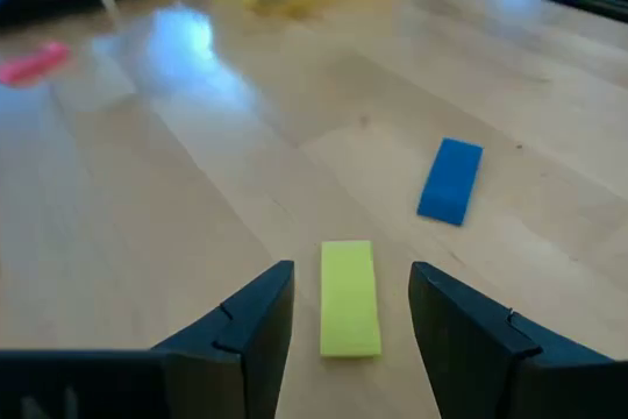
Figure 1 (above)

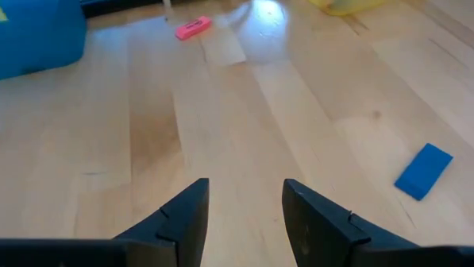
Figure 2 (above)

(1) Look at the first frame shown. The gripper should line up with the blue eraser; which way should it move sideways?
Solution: right
